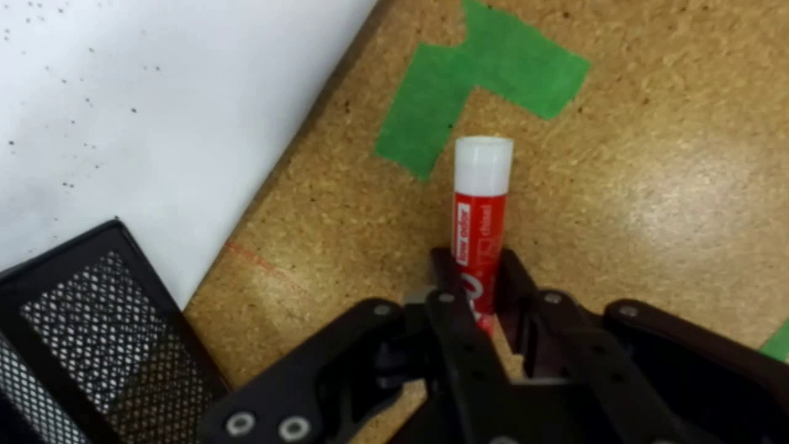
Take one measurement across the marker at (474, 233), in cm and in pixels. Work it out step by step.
True size ≈ 1.6 cm
Edge pixels: (452, 232), (501, 236)
Size in pixels = √((501 − 452)² + (236 − 232)²) = 49 px
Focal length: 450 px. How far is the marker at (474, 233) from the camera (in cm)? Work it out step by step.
Depth = focal length × true size ÷ size in pixels = 450 × 1.6 ÷ 49 = 14.7 cm
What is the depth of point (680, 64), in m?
0.142
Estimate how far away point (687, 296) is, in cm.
16.9
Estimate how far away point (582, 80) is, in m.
0.144
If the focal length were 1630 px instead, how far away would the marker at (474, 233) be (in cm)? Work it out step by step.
Depth = focal length × true size ÷ size in pixels = 1630 × 1.6 ÷ 49 = 53.2 cm
